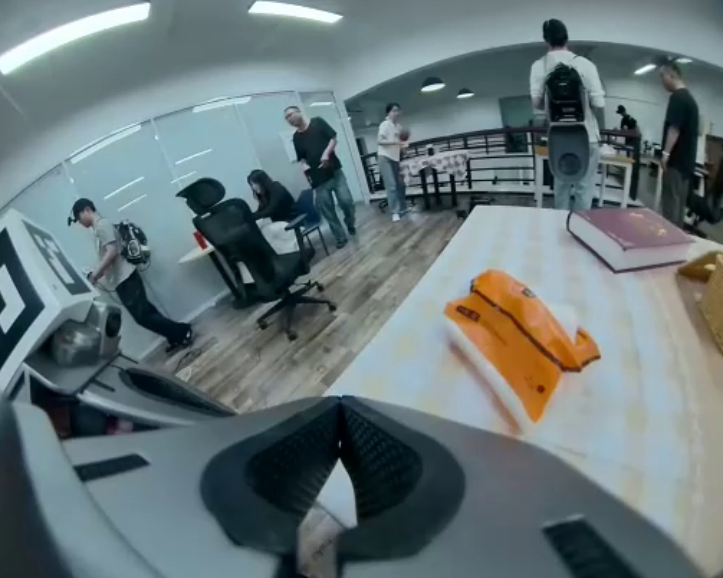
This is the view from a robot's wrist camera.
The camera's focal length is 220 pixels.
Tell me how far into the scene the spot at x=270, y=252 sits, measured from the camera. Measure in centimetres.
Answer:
~126.3 centimetres.
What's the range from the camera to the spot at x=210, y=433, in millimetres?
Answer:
~56 millimetres.
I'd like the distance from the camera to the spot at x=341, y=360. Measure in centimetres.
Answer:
~124.2 centimetres.
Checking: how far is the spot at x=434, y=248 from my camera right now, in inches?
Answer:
~82.2 inches.
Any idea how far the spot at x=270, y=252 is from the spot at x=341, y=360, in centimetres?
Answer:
~78.5 centimetres.
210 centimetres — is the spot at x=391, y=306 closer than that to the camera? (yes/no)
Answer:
Yes.
